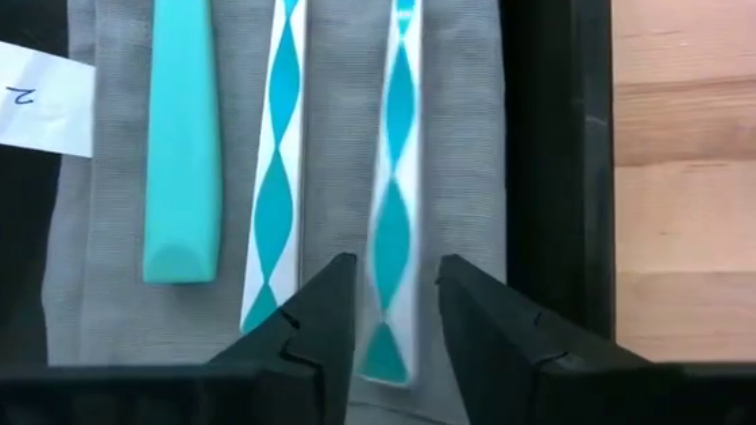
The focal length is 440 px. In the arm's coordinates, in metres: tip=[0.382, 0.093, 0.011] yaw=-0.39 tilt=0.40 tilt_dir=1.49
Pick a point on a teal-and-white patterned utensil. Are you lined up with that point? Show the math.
Teal-and-white patterned utensil: at (389, 219)
Spot straight below the gripper: (407, 275)
Error right in the image ≈ -0.005 m
Error up in the image ≈ 0.014 m
Image right, in the arm's axes = (cos(yaw), sin(yaw)) = (cos(-0.39), sin(-0.39)) = (0.925, -0.380)
Image up, in the arm's axes = (-sin(yaw), cos(yaw)) = (0.380, 0.925)
Move = error right × image right + error up × image up = -0.005 × (0.925, -0.380) + 0.014 × (0.380, 0.925) = (0.001, 0.015) m
Goal = tip + move = (0.382, 0.093) + (0.001, 0.015) = (0.383, 0.108) m
Distance to move = √(0.001² + 0.015²) = 0.015 m
Lined up (within 0.02 m)? 0.015 < 0.02, so yes
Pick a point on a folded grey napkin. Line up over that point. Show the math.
Folded grey napkin: at (461, 123)
Spot straight below the gripper: (407, 275)
Error right in the image ≈ 0.015 m
Error up in the image ≈ 0.041 m
Image right, in the arm's axes = (cos(yaw), sin(yaw)) = (cos(-0.39), sin(-0.39)) = (0.925, -0.380)
Image up, in the arm's axes = (-sin(yaw), cos(yaw)) = (0.380, 0.925)
Move = error right × image right + error up × image up = 0.015 × (0.925, -0.380) + 0.041 × (0.380, 0.925) = (0.029, 0.032) m
Goal = tip + move = (0.382, 0.093) + (0.029, 0.032) = (0.411, 0.125) m
Distance to move = √(0.029² + 0.032²) = 0.043 m
Lined up before moving (within 0.02 m)? 0.043 ≥ 0.02, so no
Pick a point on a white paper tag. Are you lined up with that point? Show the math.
White paper tag: at (10, 91)
Spot straight below the gripper: (407, 275)
Error right in the image ≈ -0.104 m
Error up in the image ≈ 0.048 m
Image right, in the arm's axes = (cos(yaw), sin(yaw)) = (cos(-0.39), sin(-0.39)) = (0.925, -0.380)
Image up, in the arm's axes = (-sin(yaw), cos(yaw)) = (0.380, 0.925)
Move = error right × image right + error up × image up = -0.104 × (0.925, -0.380) + 0.048 × (0.380, 0.925) = (-0.078, 0.084) m
Goal = tip + move = (0.382, 0.093) + (-0.078, 0.084) = (0.304, 0.177) m
Distance to move = √((-0.078)² + 0.084²) = 0.115 m
Lined up (within 0.02 m)? 0.115 ≥ 0.02, so no
